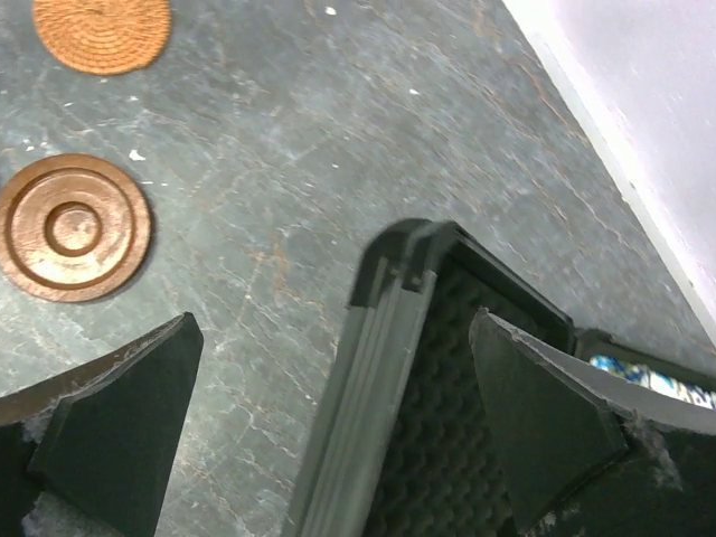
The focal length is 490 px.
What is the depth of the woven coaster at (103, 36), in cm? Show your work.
Physical size ≈ 9.4 cm
Edges: (39, 37), (167, 37)
Size in the image = 167 - 39 = 128 px
Distance = focal length · physical size / size in the image = 490 · 9.4 / 128 = 36.0 cm
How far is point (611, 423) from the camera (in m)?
0.074
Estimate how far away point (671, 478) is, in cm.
6.1
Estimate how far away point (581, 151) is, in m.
0.434
